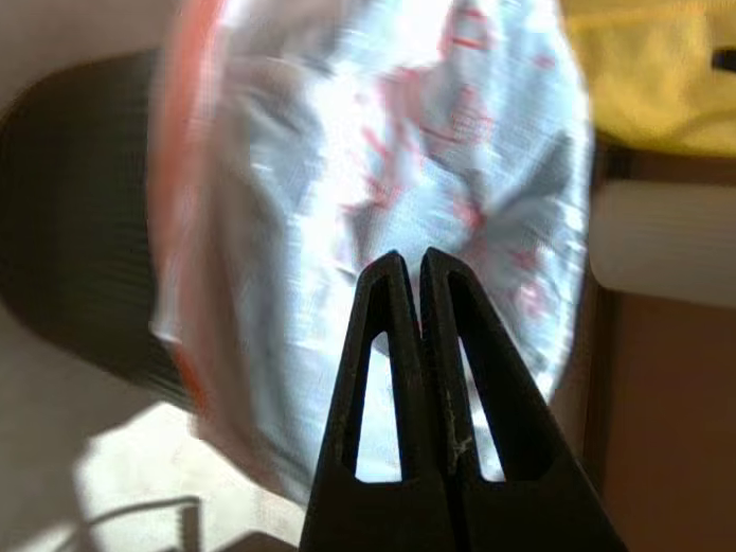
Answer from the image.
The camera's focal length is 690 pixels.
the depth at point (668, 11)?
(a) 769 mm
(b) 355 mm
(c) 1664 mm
(a)
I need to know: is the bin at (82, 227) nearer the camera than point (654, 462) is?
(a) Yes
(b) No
(a)
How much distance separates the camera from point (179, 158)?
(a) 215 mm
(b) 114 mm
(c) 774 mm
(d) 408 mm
(a)
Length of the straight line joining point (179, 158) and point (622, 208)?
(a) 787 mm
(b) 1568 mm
(a)
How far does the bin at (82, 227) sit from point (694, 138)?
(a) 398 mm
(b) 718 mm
(b)
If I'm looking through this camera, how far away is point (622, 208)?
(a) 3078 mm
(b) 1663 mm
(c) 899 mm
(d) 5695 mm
(c)
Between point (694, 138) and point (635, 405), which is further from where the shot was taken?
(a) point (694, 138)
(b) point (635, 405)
(b)
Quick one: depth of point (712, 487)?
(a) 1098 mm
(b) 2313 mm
(a)
